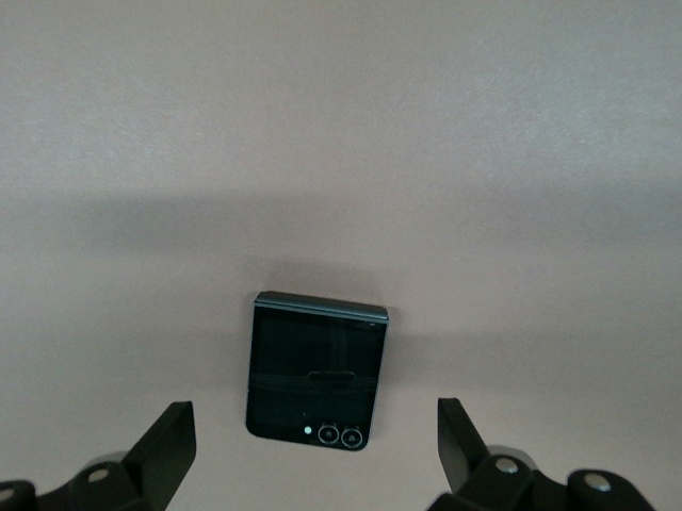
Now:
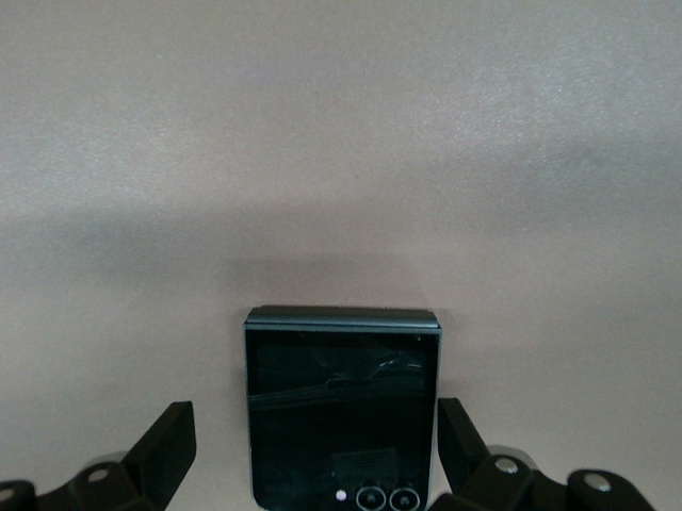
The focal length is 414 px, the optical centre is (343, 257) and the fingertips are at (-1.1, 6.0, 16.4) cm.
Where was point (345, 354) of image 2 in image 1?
[323, 331]
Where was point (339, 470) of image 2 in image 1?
[308, 411]
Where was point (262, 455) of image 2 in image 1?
[256, 395]
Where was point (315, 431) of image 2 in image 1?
[295, 383]
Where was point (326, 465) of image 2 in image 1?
[300, 407]
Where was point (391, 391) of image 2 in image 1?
[350, 360]
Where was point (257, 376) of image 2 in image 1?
[259, 340]
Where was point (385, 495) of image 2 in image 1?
[338, 432]
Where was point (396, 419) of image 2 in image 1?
[352, 380]
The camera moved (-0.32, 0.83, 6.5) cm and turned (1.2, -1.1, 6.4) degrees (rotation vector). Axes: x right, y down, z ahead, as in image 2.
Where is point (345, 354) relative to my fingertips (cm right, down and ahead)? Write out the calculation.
In image 1: (323, 331)
Lens distortion: small
Without the rotation = (323, 331) rotated by (-1.2, 1.1, -6.4) degrees = (340, 341)
Shift in y = 341 − 354 = -13 px
Pixels from centre = 341 − 257 = 84 px
Depth = (focal length × move down − pixels from centre × move ahead) / shift = (414 × 0.83 − 84 × 6.5) / (-13) = (343.62 − 546) / (-13) = -202.38 / (-13) = 15.6 cm
Right of the camera = (x − centre x) × depth / focal length = (345 − 343) × 15.6 / 414 = 0.1 cm
Down from the camera = (y − centre y) × depth / focal length = (354 − 257) × 15.6 / 414 = 3.7 cm
From the fingertips = (right, down, depth) − fingertips = (0.1, 3.7, 15.6) − (-1.1, 6.0, 16.4) = (1.2, -2.3, -0.8) cm
Would the fingertips close on that exact spot? no
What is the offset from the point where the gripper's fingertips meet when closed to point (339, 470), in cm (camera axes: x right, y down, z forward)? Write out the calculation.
In image 1: (308, 411)
Lens distortion: small
Without the rotation = (308, 411) rotated by (-1.2, 1.1, -6.4) degrees = (334, 423)
Shift in y = 423 − 470 = -47 px
Pixels from centre = 423 − 257 = 166 px
Depth = (focal length × move down − pixels from centre × move ahead) / shift = (414 × 0.83 − 166 × 6.5) / (-47) = (343.62 − 1079) / (-47) = -735.38 / (-47) = 15.6 cm
Right of the camera = (x − centre x) × depth / focal length = (339 − 343) × 15.6 / 414 = -0.2 cm
Down from the camera = (y − centre y) × depth / focal length = (470 − 257) × 15.6 / 414 = 8.0 cm
From the fingertips = (right, down, depth) − fingertips = (-0.2, 8.0, 15.6) − (-1.1, 6.0, 16.4) = (0.9, 2.0, -0.8) cm
Would the fingertips close on that exact spot? no
